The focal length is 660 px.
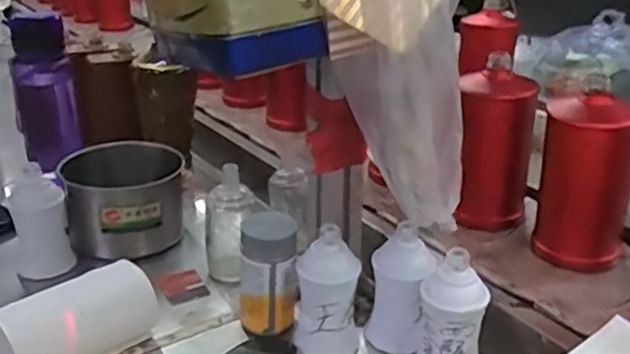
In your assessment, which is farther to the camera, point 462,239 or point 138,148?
point 138,148

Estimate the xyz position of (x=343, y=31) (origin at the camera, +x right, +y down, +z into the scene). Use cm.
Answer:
(2.1, -10.9, 49.6)

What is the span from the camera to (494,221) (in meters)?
0.742

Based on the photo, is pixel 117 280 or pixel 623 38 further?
pixel 623 38

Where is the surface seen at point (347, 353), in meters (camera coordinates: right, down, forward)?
(0.030, 0.159, 0.594)

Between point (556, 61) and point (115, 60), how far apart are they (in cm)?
85.2

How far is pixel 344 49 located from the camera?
0.504 m

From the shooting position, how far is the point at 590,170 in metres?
0.636

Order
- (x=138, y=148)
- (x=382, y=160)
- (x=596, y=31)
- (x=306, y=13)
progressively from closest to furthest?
(x=306, y=13) < (x=382, y=160) < (x=138, y=148) < (x=596, y=31)

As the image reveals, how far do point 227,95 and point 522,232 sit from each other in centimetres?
63.3

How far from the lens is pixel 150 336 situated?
1.975ft

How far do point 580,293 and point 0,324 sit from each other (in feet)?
1.706

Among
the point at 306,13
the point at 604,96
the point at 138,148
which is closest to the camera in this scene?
the point at 306,13

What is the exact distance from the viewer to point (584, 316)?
1.989ft

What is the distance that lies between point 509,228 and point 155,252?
0.401 metres

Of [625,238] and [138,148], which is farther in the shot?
[138,148]

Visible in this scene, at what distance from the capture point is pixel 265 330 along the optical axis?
61.0 centimetres

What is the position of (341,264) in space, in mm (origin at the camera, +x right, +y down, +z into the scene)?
(23, 75, 571)

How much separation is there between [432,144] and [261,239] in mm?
190

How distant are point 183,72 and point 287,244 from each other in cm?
40.8

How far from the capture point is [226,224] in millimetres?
690

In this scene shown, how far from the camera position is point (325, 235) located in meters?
0.565

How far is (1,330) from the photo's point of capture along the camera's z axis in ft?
1.749
